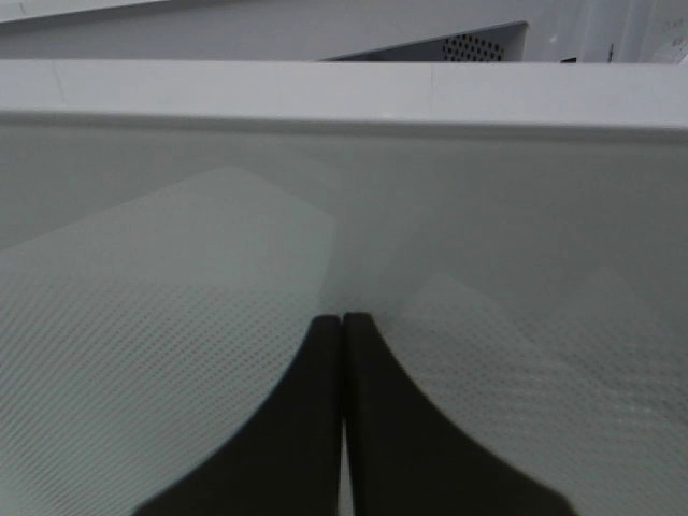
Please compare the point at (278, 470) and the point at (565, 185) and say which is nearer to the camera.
The point at (278, 470)
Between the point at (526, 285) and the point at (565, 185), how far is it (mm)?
23 mm
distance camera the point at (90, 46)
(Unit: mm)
185 mm
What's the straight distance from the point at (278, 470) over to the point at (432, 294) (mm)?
61 mm
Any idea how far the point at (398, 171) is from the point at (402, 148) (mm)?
5 mm
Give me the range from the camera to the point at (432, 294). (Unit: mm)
117 mm
